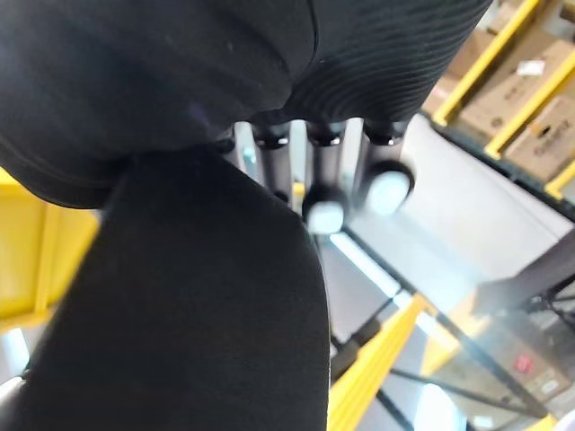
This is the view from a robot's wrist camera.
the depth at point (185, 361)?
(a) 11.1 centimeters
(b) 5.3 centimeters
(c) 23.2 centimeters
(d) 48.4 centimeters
b
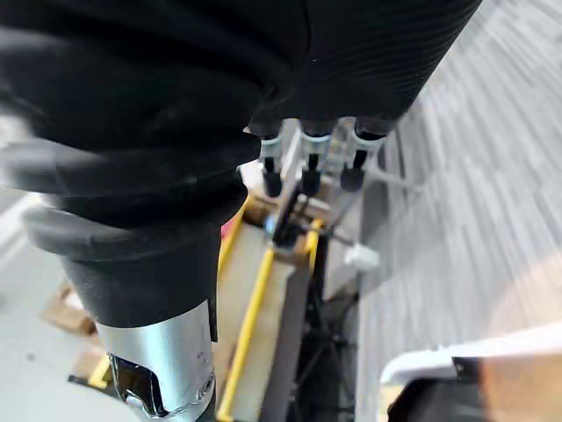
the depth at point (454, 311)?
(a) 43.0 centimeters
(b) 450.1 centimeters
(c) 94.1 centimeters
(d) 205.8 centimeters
c
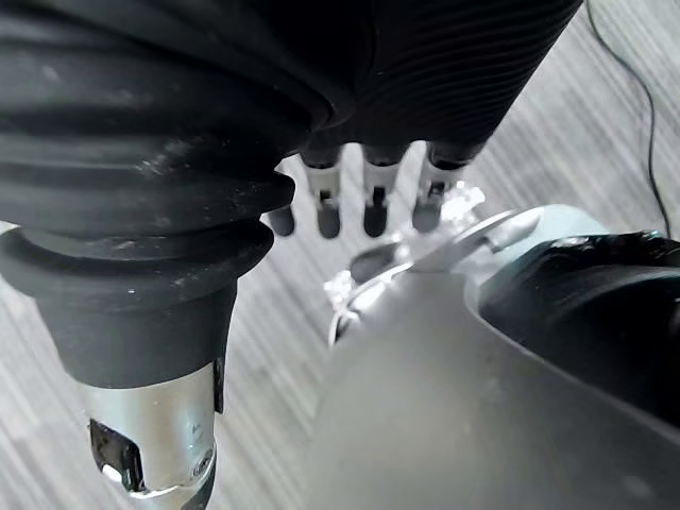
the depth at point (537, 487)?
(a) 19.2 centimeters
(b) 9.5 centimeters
b
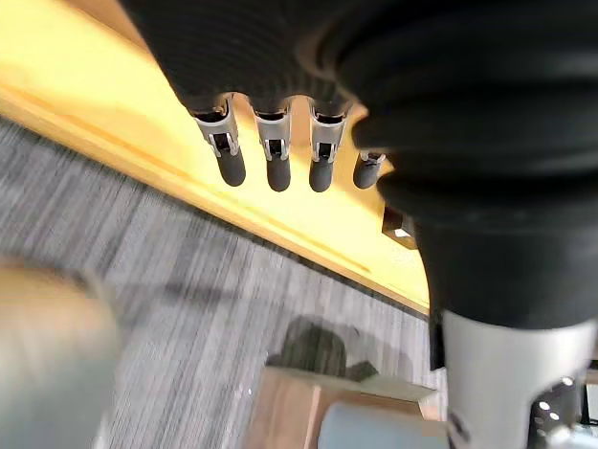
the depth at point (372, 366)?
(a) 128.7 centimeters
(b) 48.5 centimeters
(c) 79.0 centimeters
c
